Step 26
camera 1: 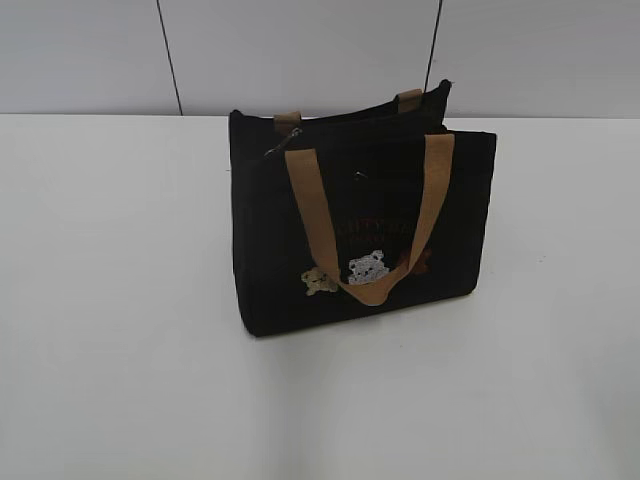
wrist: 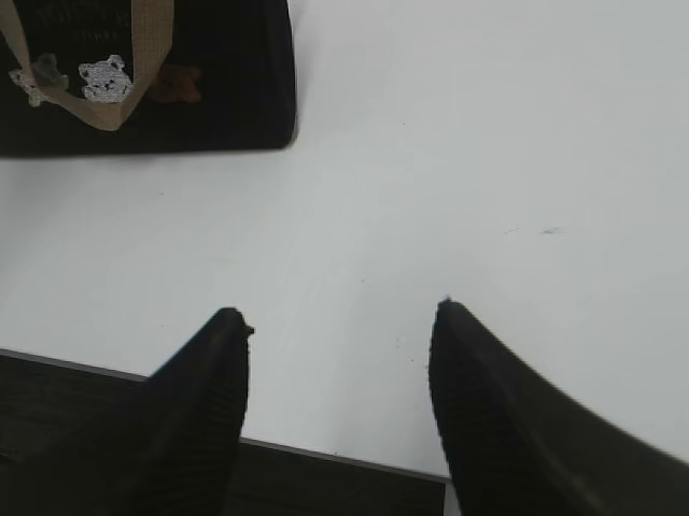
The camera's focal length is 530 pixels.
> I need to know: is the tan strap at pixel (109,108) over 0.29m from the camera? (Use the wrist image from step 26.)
Yes
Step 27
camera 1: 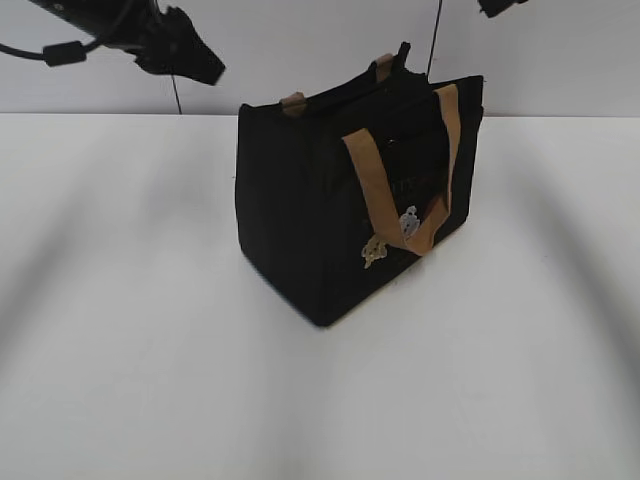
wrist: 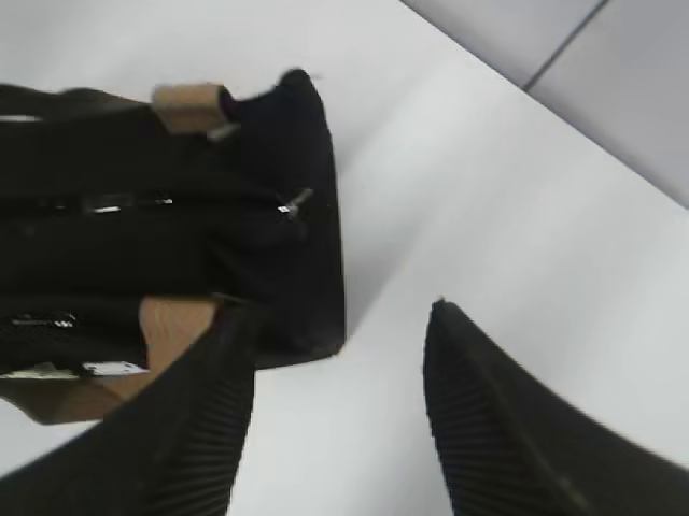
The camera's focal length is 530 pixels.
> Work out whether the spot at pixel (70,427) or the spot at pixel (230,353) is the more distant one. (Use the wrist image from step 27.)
spot at pixel (70,427)
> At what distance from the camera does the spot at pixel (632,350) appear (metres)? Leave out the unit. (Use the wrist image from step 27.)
0.362
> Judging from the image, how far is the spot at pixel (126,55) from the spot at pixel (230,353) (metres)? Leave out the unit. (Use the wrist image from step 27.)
0.397
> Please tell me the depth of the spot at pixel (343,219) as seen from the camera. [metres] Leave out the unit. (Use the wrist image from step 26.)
0.403
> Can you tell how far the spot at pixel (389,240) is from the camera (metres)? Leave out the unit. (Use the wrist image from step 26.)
0.393
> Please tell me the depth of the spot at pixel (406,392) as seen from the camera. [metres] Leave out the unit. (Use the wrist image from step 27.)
0.364
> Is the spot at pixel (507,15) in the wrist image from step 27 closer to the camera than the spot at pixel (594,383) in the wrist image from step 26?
No
